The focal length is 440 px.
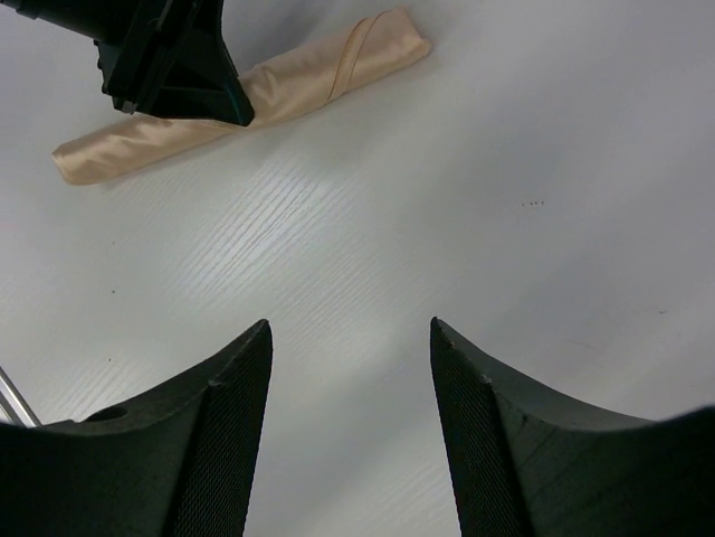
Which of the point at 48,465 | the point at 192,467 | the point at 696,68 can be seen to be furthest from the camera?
the point at 696,68

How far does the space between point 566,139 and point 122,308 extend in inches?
14.20

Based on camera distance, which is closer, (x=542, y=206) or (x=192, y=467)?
(x=192, y=467)

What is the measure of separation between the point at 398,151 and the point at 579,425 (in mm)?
267

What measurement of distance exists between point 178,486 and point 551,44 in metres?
0.326

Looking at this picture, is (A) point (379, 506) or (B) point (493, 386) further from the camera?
(A) point (379, 506)

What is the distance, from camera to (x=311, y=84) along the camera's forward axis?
312mm

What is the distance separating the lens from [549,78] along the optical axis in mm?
288

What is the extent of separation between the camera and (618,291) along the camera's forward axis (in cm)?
28.3

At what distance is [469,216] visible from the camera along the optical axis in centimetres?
30.1

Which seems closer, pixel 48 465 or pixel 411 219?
pixel 48 465

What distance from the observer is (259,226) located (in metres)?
0.333

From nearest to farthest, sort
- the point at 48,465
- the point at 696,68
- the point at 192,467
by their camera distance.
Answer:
the point at 48,465 < the point at 192,467 < the point at 696,68

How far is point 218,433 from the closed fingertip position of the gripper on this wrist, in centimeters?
6.5

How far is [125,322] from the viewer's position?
35.9cm

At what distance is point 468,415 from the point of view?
10.1cm

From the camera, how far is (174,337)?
1.149ft

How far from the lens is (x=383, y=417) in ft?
1.040

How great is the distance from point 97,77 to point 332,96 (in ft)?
0.674

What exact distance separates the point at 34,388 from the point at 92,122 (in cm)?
23.7

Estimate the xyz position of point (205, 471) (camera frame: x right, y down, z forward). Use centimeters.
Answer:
(-2.9, 3.9, 8.4)

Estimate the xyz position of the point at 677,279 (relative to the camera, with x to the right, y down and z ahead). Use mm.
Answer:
(205, 6, 276)

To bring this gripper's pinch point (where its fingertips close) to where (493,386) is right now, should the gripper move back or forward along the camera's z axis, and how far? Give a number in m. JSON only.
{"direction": "back", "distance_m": 0.059}

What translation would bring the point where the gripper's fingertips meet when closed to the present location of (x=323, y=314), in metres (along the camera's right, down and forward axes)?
(-0.022, 0.013, 0.175)

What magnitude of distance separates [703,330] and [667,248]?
0.183 feet

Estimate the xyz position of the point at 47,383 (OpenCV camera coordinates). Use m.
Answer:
(-0.269, 0.099, 0.377)

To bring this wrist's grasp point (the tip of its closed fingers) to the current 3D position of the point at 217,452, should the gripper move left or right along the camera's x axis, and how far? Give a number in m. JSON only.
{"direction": "left", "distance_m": 0.027}
